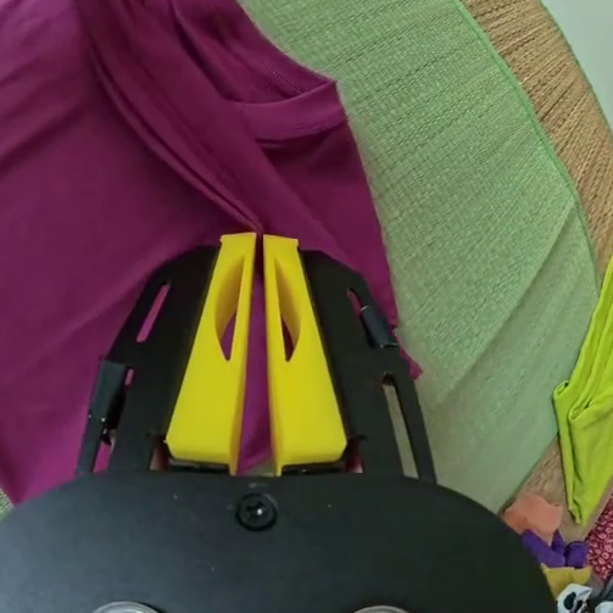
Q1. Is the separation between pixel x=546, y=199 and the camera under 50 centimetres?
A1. yes

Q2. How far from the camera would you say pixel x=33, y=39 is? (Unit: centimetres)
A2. about 14.2 centimetres

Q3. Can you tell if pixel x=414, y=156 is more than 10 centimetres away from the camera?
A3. yes

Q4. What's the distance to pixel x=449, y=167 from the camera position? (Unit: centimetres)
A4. about 28.8 centimetres

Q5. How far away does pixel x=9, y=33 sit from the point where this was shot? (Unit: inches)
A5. about 5.2 inches

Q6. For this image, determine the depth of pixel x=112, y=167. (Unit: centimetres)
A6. about 17.8 centimetres

